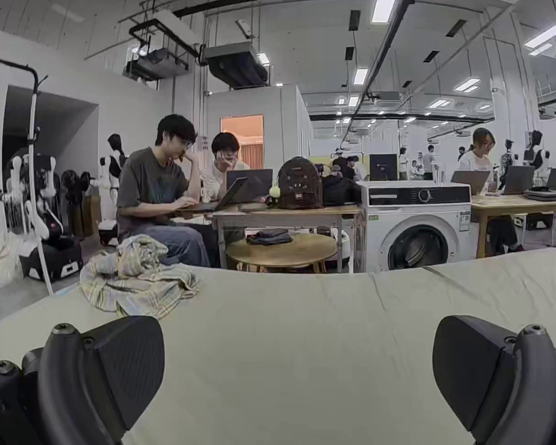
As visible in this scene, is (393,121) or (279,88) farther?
(393,121)

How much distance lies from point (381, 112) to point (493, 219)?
654.8 centimetres

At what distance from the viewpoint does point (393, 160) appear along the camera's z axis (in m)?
6.87

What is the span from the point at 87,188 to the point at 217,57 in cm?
341.5

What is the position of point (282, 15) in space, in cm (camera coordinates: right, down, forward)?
(2.5, -486.9, 483.4)

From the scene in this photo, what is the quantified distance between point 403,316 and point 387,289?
0.17 m

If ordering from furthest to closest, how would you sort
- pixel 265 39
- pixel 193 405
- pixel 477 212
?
pixel 265 39 > pixel 477 212 > pixel 193 405

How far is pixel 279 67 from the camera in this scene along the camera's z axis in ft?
21.22

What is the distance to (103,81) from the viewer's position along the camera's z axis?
11.946 feet

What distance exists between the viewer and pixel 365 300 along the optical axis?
0.67 meters

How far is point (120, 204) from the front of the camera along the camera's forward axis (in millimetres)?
1257

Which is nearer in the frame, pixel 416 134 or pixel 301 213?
pixel 301 213

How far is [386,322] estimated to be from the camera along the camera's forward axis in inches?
21.49

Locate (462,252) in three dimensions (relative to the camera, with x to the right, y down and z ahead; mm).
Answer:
(982, 187, 1162)

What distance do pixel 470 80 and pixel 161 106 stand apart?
8.11 metres

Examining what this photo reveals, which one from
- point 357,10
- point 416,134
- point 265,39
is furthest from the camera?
point 416,134

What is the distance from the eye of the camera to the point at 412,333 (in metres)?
0.48

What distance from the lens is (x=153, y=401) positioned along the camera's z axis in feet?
1.07

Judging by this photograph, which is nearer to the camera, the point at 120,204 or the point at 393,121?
the point at 120,204

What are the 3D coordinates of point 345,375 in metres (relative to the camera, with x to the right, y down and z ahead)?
(0.112, 0.269, 0.394)

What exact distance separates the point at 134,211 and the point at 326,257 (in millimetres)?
1105

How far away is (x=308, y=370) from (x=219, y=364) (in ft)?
0.53

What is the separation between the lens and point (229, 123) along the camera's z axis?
6.00 m
